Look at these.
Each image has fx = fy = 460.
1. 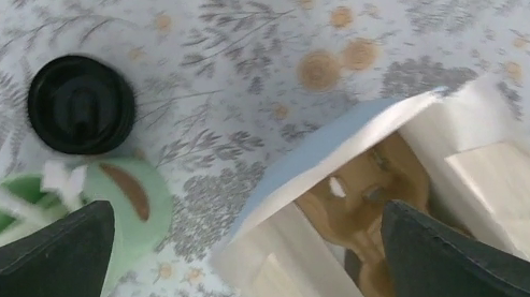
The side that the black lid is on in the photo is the left.
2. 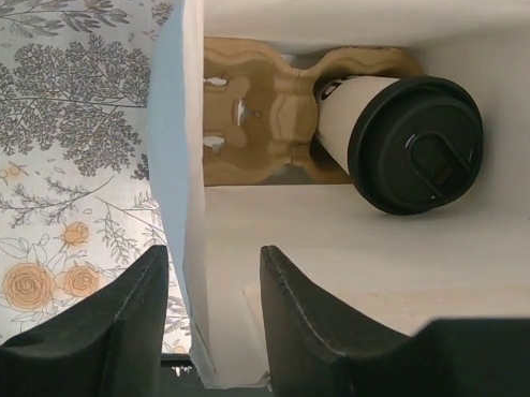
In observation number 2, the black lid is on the right.
